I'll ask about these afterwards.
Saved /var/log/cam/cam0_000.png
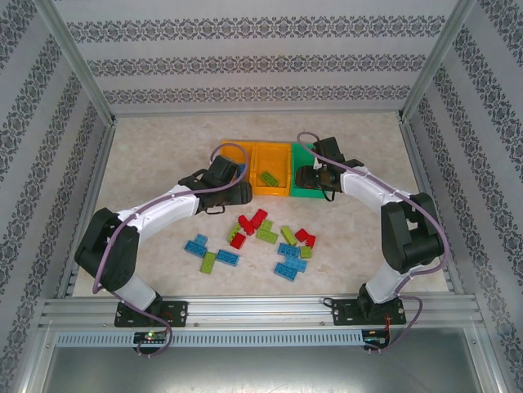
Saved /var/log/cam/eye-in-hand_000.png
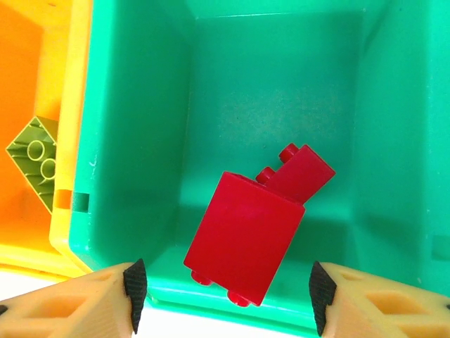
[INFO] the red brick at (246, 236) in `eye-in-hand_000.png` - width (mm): 33
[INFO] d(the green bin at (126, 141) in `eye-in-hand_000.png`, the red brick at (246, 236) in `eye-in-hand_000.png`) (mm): 60
